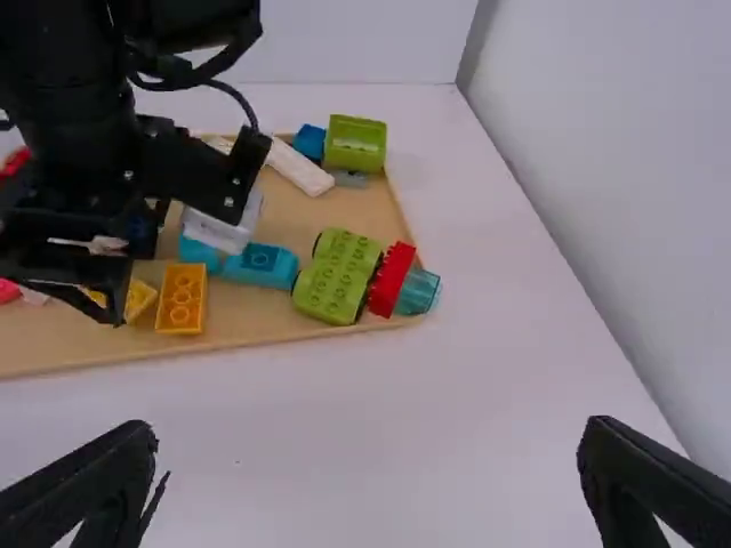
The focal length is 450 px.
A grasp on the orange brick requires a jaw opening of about 0.036 m.
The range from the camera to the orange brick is 0.358 m.
